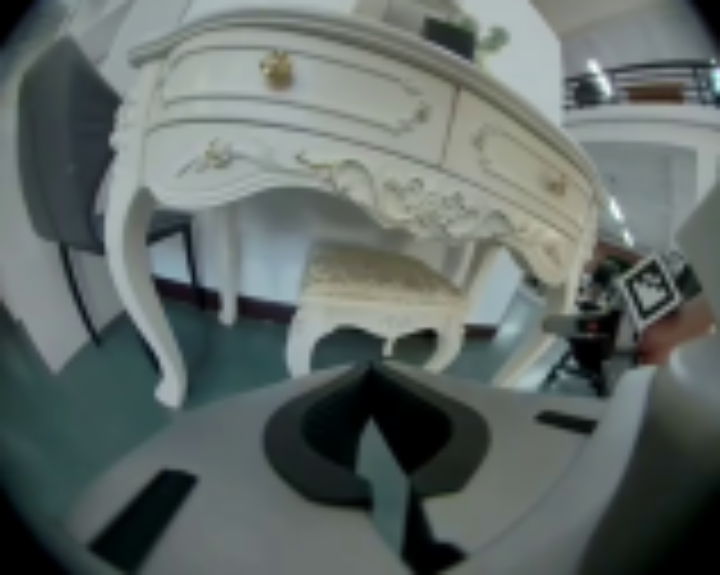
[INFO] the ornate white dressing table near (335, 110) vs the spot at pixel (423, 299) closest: ornate white dressing table near (335, 110)
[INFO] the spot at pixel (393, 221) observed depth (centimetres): 21
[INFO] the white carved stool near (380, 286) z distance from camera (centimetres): 31
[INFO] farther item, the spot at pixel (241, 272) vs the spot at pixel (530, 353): spot at pixel (241, 272)
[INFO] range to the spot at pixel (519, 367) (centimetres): 41
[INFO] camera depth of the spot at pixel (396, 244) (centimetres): 66
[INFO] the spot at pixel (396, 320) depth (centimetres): 34
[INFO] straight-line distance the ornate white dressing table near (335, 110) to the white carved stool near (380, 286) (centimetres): 25
